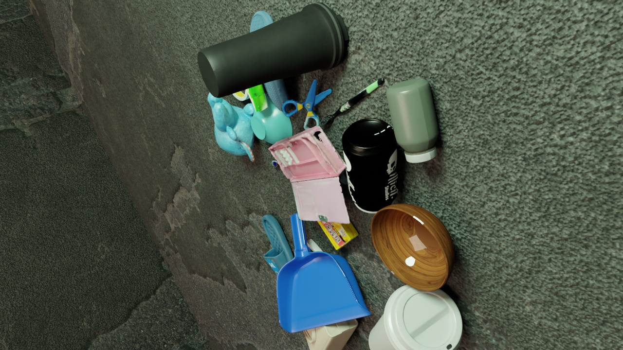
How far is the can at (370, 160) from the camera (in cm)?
70.0
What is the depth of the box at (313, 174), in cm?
84.5
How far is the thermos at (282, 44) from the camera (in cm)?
68.8
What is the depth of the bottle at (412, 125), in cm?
62.1
